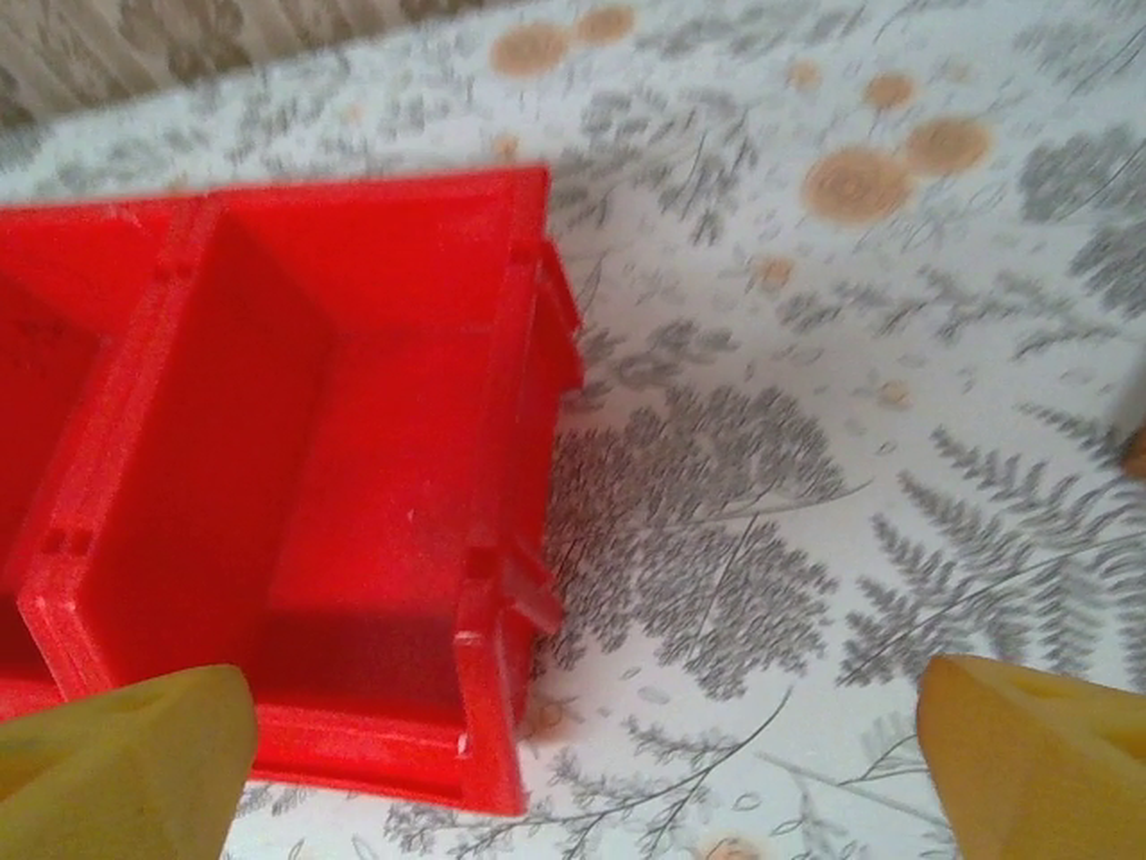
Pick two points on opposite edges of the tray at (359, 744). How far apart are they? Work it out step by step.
Actual size ≈ 17.9 cm
Edges: (290, 187), (290, 782)
Apparent size = 782 - 187 = 595 px
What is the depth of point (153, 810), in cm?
7.3
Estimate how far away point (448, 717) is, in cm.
18.3
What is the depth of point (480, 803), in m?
0.182
